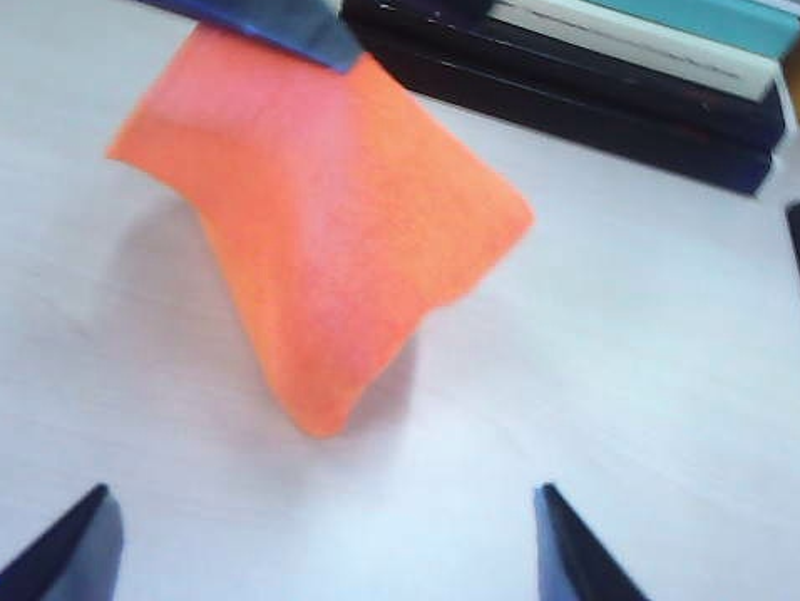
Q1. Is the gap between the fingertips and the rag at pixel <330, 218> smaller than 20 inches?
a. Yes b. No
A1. a. Yes

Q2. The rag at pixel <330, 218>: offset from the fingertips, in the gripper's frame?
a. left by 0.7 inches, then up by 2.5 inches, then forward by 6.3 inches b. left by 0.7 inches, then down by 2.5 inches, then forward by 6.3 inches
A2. b. left by 0.7 inches, then down by 2.5 inches, then forward by 6.3 inches

